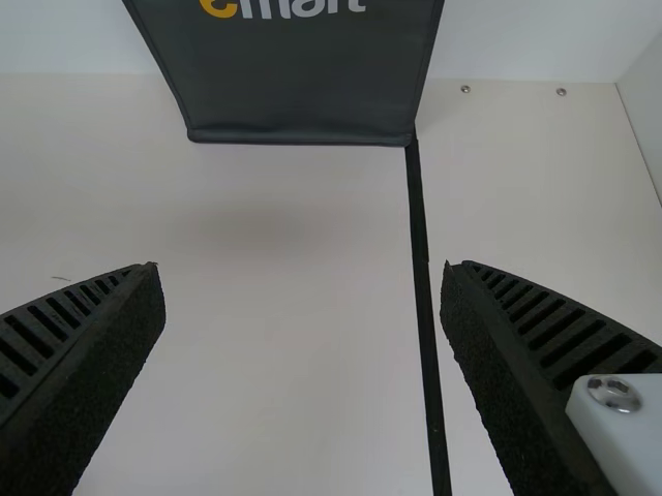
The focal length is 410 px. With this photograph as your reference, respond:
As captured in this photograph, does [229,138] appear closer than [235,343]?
No

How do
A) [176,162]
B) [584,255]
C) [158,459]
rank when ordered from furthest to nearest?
[176,162] → [584,255] → [158,459]

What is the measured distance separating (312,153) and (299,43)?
15.0cm

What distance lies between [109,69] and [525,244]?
608 millimetres

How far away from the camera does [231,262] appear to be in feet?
1.512

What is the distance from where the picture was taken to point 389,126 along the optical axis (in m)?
0.505

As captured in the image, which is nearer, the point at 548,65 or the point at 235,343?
the point at 235,343

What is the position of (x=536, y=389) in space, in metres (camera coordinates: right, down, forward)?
(0.035, 0.024, 0.069)

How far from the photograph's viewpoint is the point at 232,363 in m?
0.414

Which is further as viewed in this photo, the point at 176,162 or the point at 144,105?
the point at 144,105

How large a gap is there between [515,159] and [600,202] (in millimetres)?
114

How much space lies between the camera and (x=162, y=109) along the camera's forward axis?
0.553 m

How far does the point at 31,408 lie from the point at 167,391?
37.6cm

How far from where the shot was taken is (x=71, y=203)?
489 mm

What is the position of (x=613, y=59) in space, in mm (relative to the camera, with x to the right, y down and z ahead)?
(385, -257, 549)

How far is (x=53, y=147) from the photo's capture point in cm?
52.2

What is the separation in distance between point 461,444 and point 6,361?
15.77 inches

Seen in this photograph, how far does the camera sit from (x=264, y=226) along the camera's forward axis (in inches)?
18.92

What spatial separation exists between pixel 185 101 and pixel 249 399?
1.121ft

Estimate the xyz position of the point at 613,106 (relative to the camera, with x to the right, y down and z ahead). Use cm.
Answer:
(39.7, -19.8, 56.6)

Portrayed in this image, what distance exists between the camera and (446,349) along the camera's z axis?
423mm

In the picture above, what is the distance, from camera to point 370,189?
50.5 cm

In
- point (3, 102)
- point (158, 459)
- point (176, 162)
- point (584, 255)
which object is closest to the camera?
point (158, 459)
